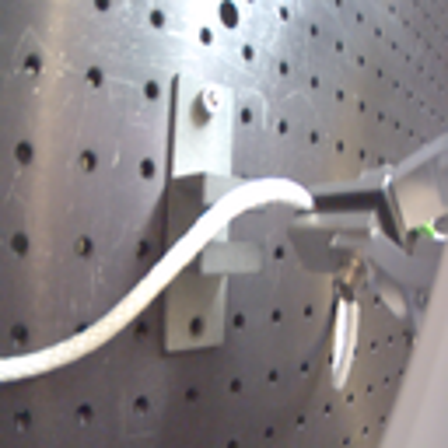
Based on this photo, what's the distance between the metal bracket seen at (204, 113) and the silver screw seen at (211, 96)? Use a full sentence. The distance of the metal bracket seen at (204, 113) from the silver screw seen at (211, 96) is about 0.007 metres.
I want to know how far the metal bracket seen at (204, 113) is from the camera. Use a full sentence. In this image, the depth of the metal bracket seen at (204, 113) is roughly 0.158 metres.
